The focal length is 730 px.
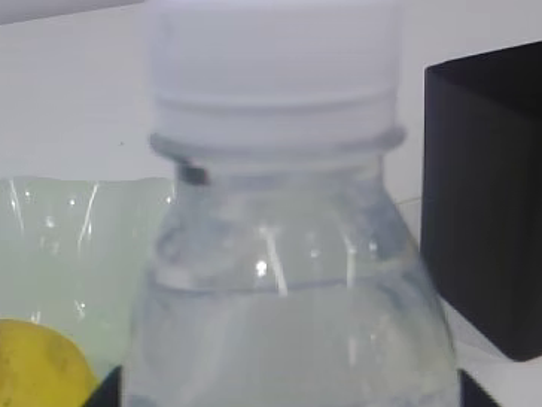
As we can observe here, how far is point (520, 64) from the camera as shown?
29.1cm

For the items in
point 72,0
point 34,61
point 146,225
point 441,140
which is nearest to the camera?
point 441,140

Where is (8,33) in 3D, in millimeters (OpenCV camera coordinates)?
(-282, -182, 799)

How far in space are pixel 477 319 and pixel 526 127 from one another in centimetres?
9.3

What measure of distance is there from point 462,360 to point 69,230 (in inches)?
7.10

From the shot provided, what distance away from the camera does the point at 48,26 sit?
80.9 centimetres

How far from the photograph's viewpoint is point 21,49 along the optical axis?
73.8 centimetres

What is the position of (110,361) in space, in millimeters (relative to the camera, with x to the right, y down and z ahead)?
(-67, 66, 306)

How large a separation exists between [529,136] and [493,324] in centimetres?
8.5

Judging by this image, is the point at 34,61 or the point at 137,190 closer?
the point at 137,190

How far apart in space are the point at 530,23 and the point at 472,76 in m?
0.441

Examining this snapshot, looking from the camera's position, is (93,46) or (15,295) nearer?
(15,295)

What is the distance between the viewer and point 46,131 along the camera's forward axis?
54.6 centimetres

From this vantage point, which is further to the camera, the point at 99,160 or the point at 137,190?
the point at 99,160

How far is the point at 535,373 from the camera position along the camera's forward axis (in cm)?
28.2

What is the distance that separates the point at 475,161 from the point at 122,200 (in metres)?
0.155

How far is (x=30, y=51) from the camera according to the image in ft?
2.397

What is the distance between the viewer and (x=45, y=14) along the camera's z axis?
87.8cm

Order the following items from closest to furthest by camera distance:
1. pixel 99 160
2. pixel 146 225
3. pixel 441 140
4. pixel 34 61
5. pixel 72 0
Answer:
pixel 441 140 → pixel 146 225 → pixel 99 160 → pixel 34 61 → pixel 72 0

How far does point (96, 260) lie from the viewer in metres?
0.329

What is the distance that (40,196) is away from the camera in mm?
337

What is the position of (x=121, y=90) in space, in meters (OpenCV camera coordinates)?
(-0.124, -0.094, 0.614)

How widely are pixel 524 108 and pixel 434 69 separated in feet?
0.176
